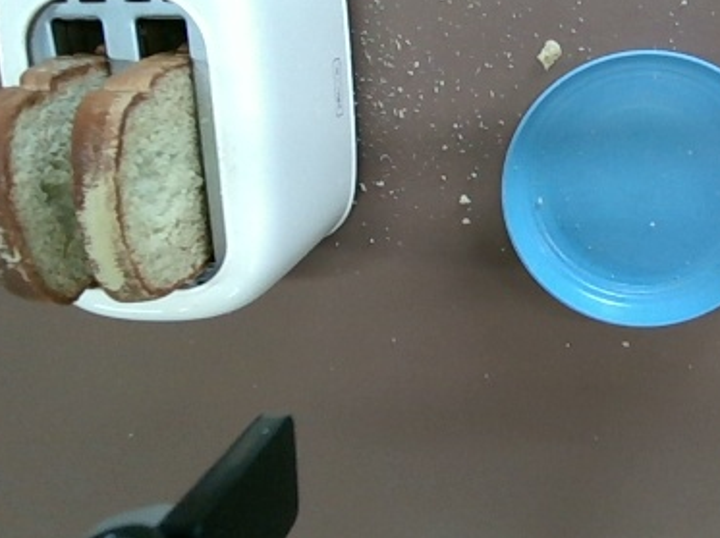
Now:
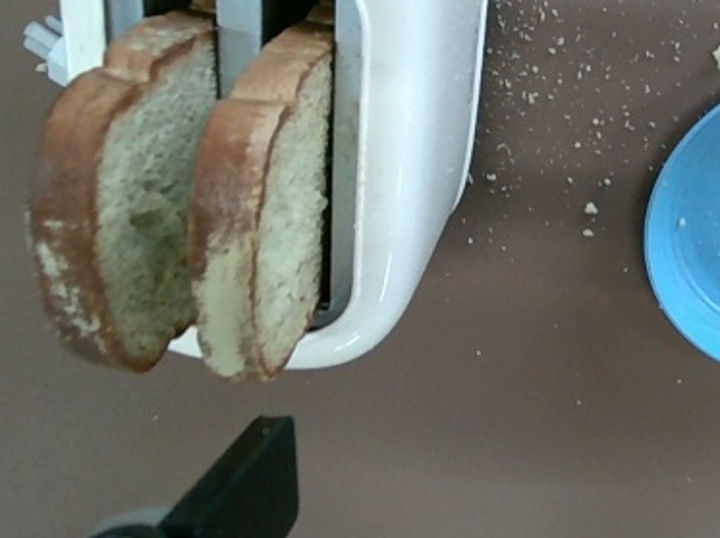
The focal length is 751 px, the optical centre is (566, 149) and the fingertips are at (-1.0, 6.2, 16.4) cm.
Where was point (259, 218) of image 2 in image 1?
[119, 163]
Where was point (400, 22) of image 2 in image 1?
[234, 38]
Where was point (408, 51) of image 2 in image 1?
[245, 60]
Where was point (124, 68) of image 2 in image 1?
[33, 84]
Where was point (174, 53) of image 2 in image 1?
[71, 73]
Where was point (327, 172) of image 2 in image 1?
[199, 157]
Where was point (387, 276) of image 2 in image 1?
[256, 237]
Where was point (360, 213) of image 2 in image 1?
[222, 182]
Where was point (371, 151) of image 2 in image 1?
[223, 133]
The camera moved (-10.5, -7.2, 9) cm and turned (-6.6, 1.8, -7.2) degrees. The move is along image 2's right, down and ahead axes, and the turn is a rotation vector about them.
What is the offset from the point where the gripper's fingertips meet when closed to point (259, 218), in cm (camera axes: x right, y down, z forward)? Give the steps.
In image 1: (119, 163)
Lens distortion: small
Without the rotation = (119, 163) rotated by (6.6, -1.8, 7.2) degrees = (90, 16)
Parallax in y = 16 - 218 = -202 px
Pixels from centre = 16 - 149 = -133 px
Depth = (focal length · move down - pixels from centre · move ahead) / parallax = (751 · (-7.2) - (-133) · 9) / (-202) = (-5407.2 - (-1197)) / (-202) = -4210.2 / (-202) = 20.8 cm
Right of the camera = (x - centre x) · depth / focal length = (259 - 566) · 20.8 / 751 = -8.5 cm
Down from the camera = (y - centre y) · depth / focal length = (218 - 149) · 20.8 / 751 = 1.9 cm
From the fingertips = (right, down, depth) - fingertips = (-8.5, 1.9, 20.8) - (-1.0, 6.2, 16.4) = (-7.5, -4.3, 4.4) cm
Between the fingers? no
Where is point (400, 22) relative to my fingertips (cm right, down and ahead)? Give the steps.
In image 1: (234, 38)
Lens distortion: small
Without the rotation = (234, 38) rotated by (6.6, -1.8, 7.2) degrees = (219, -99)
Parallax in x = 219 - 400 = -181 px
Pixels from centre = 219 - 566 = -347 px
Depth = (focal length · move right - pixels from centre · move ahead) / parallax = (751 · (-10.5) - (-347) · 9) / (-181) = (-7885.5 - (-3123)) / (-181) = -4762.5 / (-181) = 26.3 cm
Right of the camera = (x - centre x) · depth / focal length = (400 - 566) · 26.3 / 751 = -5.8 cm
Down from the camera = (y - centre y) · depth / focal length = (22 - 149) · 26.3 / 751 = -4.4 cm
From the fingertips = (right, down, depth) - fingertips = (-5.8, -4.4, 26.3) - (-1.0, 6.2, 16.4) = (-4.8, -10.6, 9.9) cm
Between the fingers? no
